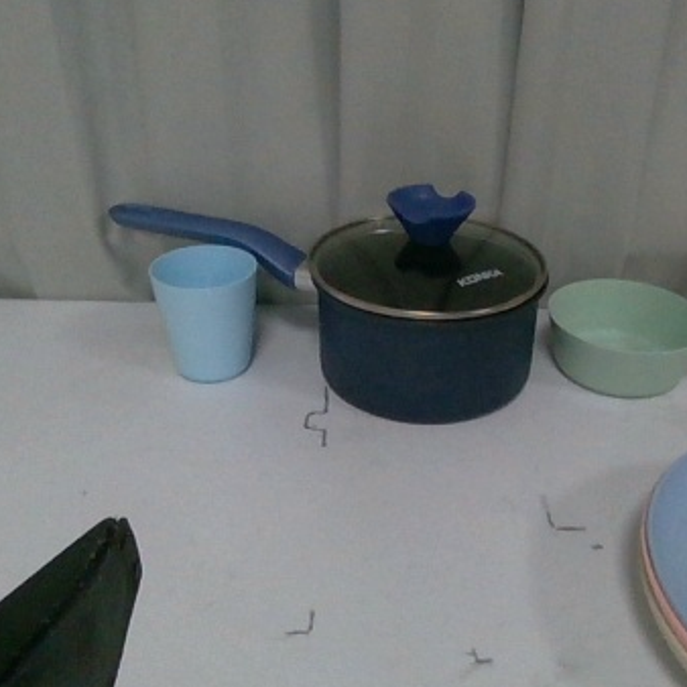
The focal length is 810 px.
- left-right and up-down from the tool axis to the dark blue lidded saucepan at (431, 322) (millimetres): right by 26, down by 165
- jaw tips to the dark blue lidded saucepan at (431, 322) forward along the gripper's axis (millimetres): 370
